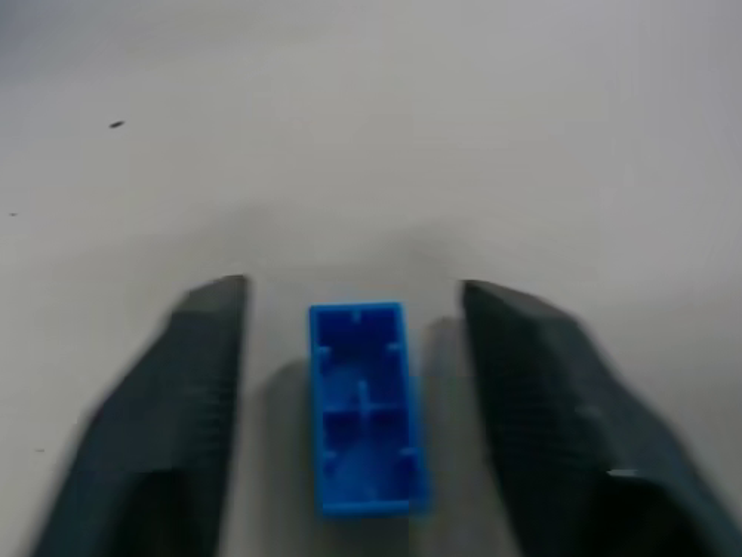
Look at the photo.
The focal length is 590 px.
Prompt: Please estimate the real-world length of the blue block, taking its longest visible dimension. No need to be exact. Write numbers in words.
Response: three centimetres

